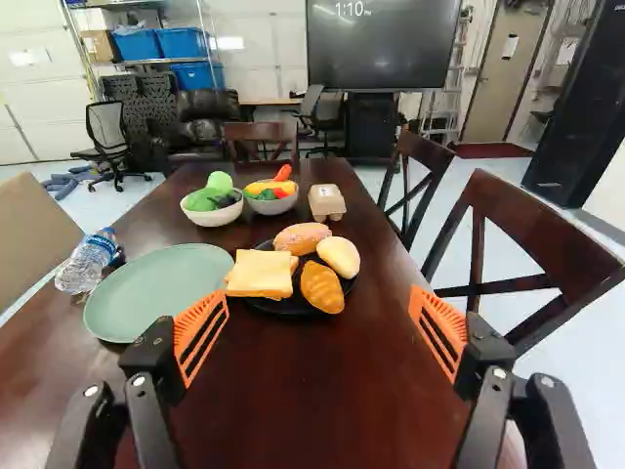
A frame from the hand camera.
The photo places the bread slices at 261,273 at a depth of 42.9 cm.
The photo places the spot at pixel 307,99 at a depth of 269.5 cm.
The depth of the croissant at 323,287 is 39.0 cm.
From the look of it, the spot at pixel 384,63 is 250.3 cm from the camera.
